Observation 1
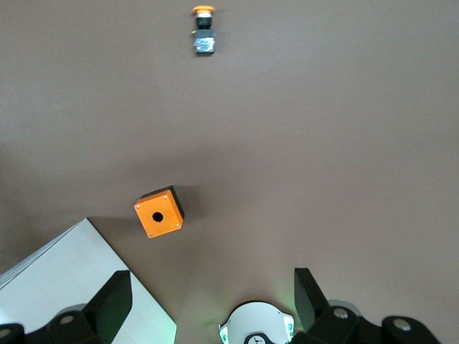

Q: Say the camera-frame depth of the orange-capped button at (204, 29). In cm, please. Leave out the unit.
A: 49.7
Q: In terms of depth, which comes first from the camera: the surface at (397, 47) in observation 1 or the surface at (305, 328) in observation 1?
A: surface at (305, 328) in observation 1
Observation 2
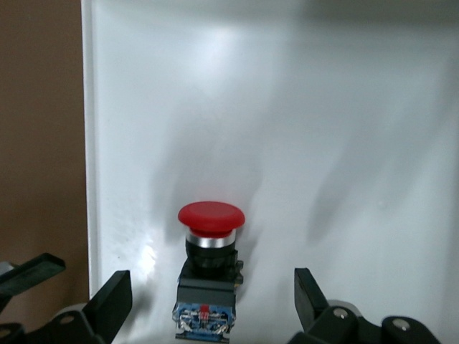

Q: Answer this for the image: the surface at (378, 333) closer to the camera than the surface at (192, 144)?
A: Yes
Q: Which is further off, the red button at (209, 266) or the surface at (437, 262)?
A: surface at (437, 262)
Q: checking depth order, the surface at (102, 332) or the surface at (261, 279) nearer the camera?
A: surface at (102, 332)
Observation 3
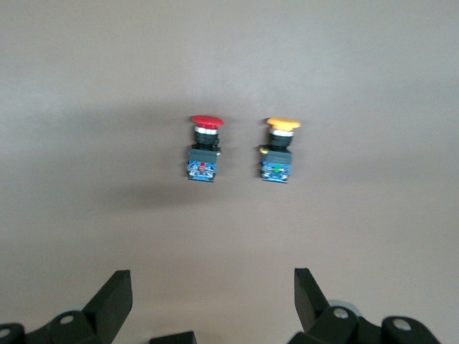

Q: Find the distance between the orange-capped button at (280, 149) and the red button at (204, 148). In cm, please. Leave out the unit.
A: 9.5
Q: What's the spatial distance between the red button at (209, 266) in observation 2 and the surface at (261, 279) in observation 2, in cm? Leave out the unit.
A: 5.9
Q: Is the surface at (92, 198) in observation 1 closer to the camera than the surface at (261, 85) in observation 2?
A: No
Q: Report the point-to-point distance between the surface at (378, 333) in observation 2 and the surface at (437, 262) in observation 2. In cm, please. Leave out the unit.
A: 15.2
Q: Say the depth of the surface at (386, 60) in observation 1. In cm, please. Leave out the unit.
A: 54.3
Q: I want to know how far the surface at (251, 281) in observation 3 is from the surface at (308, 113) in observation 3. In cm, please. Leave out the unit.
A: 25.6
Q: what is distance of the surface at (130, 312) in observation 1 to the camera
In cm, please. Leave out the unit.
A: 56.1
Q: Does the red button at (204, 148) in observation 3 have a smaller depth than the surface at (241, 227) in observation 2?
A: No
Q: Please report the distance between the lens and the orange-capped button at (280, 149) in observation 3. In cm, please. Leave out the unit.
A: 34.4
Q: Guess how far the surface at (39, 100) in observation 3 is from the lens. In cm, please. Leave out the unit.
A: 33.5
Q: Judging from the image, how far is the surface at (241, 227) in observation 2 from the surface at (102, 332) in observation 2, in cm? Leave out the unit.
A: 11.8
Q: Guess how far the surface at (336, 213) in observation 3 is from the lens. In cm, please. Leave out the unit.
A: 39.5
